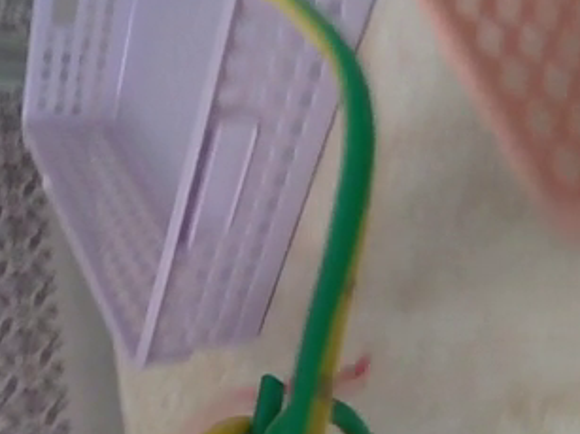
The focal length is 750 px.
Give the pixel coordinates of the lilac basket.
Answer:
[180,150]

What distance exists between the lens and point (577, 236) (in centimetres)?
17.1

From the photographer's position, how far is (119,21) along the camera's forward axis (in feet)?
2.083

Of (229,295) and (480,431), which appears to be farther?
(229,295)

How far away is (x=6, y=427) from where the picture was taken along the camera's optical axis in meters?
0.672

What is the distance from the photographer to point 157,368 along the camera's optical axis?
1.966ft

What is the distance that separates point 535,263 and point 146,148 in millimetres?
400

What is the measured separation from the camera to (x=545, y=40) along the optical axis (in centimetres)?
22.4

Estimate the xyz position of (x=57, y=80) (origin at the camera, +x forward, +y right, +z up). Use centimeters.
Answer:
(63.8, -20.0, 11.7)

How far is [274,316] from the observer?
0.440 m

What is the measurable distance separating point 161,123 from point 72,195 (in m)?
0.089

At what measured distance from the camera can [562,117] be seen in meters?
0.203

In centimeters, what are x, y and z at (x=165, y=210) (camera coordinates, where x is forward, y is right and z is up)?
(57.3, -9.7, 0.5)

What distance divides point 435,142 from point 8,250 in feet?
1.770

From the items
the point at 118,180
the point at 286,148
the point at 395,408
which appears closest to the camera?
the point at 395,408

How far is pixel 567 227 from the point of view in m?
0.173

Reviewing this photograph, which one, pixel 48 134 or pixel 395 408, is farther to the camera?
pixel 48 134

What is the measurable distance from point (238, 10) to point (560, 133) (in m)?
0.164
